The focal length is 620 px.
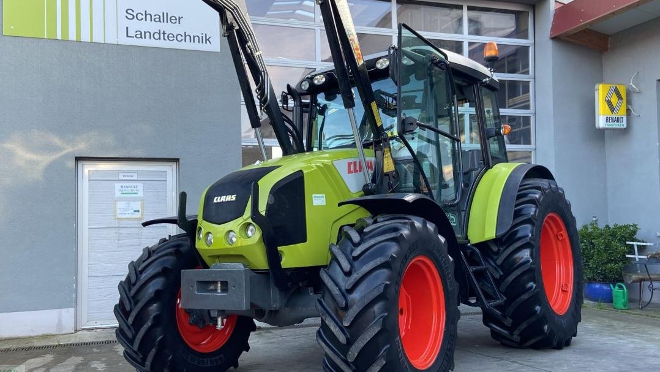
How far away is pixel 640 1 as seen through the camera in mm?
7885

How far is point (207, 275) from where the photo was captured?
3901 millimetres

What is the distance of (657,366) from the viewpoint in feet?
15.5

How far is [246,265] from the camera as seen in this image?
393 cm

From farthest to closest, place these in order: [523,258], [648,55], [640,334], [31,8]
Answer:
[648,55]
[31,8]
[640,334]
[523,258]

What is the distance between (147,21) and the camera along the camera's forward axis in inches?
305

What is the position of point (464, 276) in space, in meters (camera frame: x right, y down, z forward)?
(1.00, 0.67, 4.60)

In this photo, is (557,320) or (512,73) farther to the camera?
(512,73)

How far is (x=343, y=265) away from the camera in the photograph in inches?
134

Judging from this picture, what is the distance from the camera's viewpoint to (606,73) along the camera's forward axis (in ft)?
31.9

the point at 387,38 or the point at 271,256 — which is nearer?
the point at 271,256

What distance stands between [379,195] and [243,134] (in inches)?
186

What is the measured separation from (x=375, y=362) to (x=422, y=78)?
87.7 inches

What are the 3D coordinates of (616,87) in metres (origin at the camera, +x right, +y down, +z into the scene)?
(4.21, -1.44, 9.14)

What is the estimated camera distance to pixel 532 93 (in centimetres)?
994

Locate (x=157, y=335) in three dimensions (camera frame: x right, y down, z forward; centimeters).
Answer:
(-119, 103, 427)

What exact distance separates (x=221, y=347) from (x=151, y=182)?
11.8ft

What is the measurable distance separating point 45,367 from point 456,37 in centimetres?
714

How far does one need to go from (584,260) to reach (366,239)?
6168 mm

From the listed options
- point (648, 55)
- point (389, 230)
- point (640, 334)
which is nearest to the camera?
point (389, 230)

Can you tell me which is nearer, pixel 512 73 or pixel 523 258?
pixel 523 258

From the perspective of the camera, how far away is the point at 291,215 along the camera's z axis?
392 centimetres

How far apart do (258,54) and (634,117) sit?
6.74 m
